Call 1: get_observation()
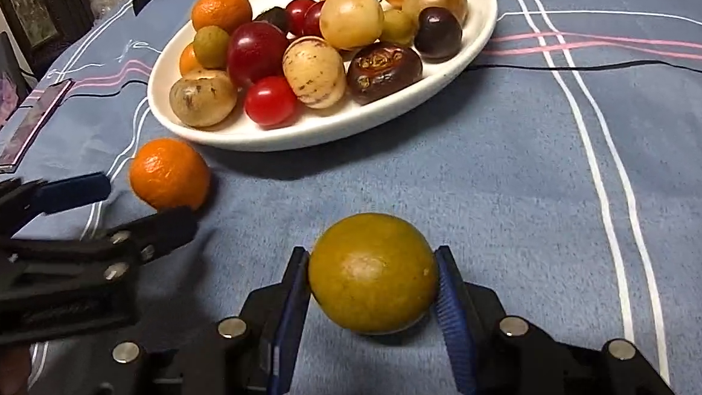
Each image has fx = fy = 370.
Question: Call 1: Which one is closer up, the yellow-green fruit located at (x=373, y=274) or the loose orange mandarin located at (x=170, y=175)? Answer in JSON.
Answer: {"value": "yellow-green fruit"}

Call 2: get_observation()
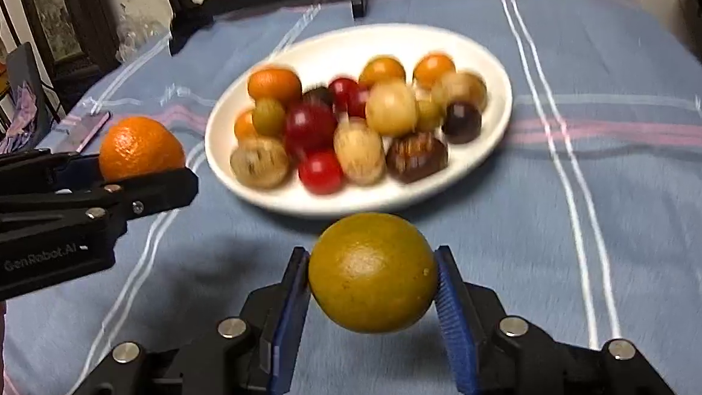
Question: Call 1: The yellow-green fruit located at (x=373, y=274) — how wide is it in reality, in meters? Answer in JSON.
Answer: {"value_m": 0.039}

